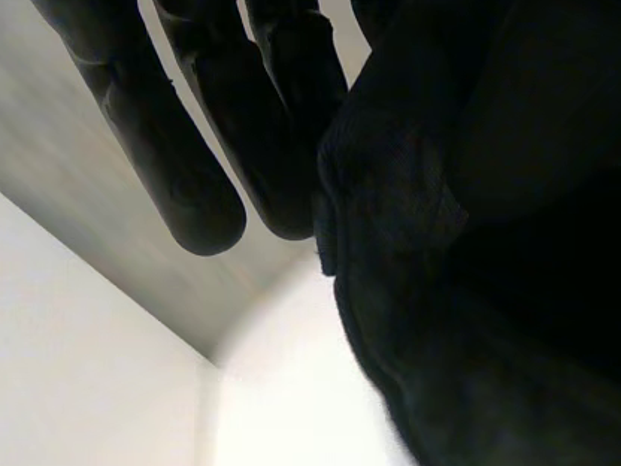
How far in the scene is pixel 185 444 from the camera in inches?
19.48

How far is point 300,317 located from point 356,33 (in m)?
0.281

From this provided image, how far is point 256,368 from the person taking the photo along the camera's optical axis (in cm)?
54.9

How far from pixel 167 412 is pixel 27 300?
146 millimetres

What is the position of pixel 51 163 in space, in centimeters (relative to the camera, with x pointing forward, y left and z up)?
(58.1, 24.5, 6.6)

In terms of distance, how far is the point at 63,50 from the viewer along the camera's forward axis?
0.555 metres

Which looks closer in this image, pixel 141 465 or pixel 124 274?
pixel 141 465

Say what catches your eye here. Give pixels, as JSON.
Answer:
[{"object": "shorts", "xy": [602, 254]}]

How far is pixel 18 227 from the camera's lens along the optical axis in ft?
1.833

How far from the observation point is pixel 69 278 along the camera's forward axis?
1.831 ft

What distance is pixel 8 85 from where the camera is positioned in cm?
55.8

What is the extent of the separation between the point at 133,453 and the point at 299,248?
0.266 m

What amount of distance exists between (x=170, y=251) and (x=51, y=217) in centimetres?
11.6

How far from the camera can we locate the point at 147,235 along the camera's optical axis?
610 mm

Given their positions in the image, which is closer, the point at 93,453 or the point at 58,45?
the point at 93,453

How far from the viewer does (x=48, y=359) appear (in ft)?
1.501

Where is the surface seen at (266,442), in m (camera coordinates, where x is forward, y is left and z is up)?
(0.430, 0.032, -0.154)
